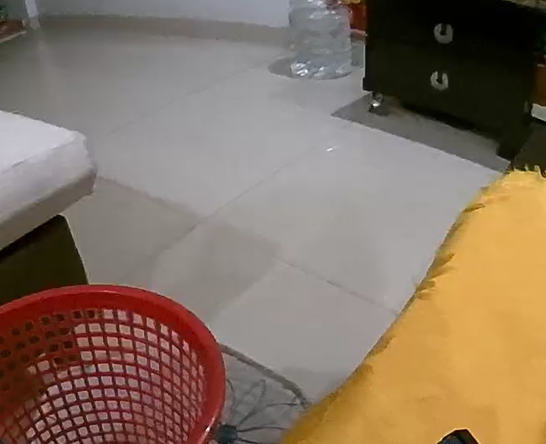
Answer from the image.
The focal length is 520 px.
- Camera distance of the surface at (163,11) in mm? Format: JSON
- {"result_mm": 2568}
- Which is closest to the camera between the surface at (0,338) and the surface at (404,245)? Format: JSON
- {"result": "surface at (0,338)"}
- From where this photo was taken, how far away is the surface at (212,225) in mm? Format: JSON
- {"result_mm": 1117}
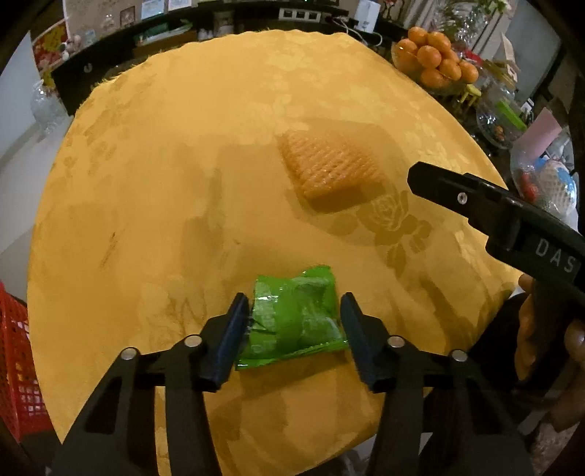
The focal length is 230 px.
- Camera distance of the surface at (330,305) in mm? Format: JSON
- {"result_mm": 123}
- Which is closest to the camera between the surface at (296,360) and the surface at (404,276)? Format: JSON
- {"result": "surface at (296,360)"}
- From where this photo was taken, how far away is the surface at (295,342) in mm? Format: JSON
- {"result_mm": 107}
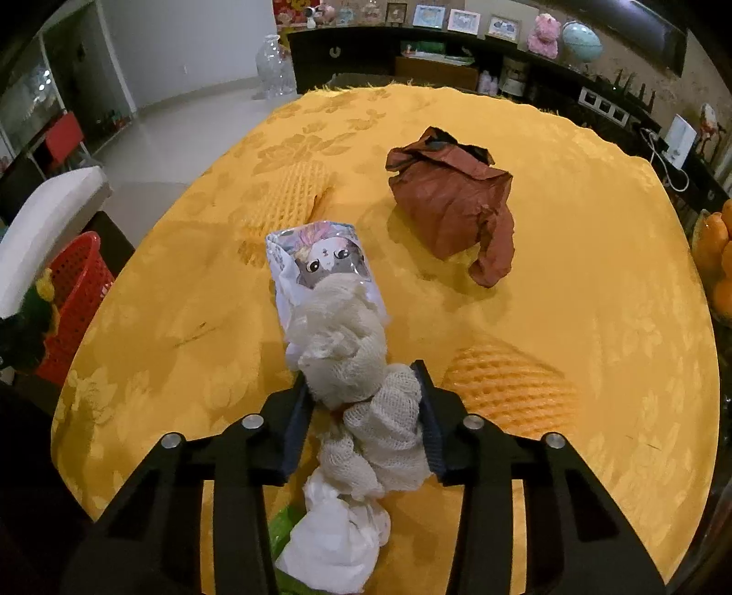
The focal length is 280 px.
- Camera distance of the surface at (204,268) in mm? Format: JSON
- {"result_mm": 178}
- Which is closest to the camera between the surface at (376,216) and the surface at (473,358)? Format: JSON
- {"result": "surface at (473,358)"}
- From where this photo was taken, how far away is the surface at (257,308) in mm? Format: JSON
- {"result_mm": 160}
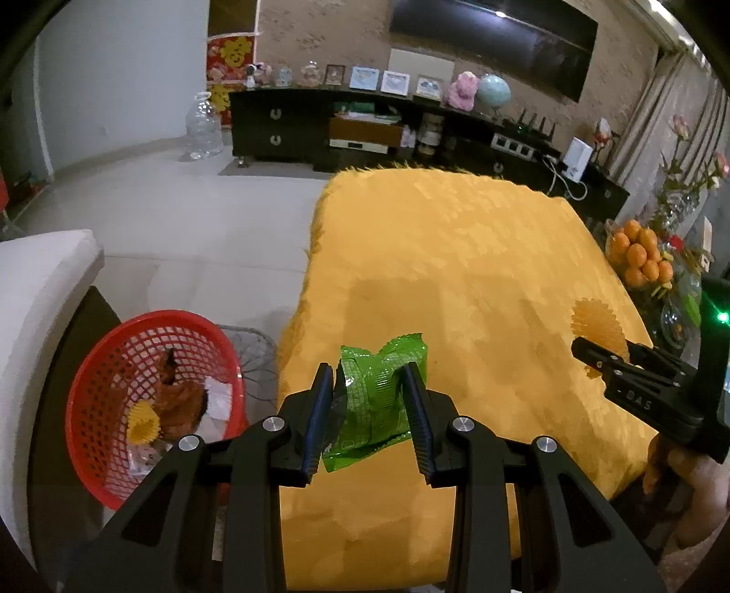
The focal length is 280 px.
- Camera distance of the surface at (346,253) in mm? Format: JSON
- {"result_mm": 334}
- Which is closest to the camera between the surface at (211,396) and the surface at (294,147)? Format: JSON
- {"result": "surface at (211,396)"}
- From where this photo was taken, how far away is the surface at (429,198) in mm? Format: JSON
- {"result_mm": 458}
